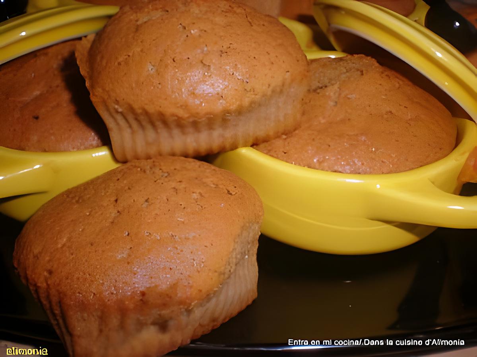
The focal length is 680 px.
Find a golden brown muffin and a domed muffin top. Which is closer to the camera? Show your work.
Golden brown muffin: at (365, 121), depth ≈ 24.3 cm
Domed muffin top: at (141, 234), depth ≈ 21.1 cm
Compare the depths: 21.1 < 24.3
Closer: domed muffin top
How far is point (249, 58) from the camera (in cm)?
22.8
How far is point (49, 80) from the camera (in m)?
0.27
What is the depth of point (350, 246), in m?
0.24
